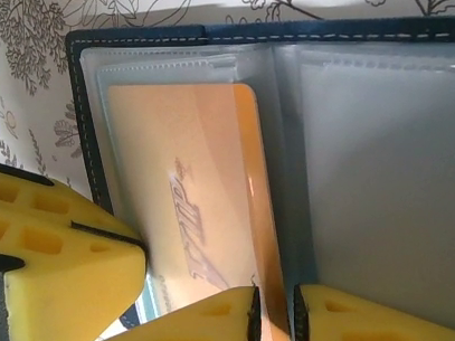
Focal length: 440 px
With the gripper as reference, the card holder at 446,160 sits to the right.
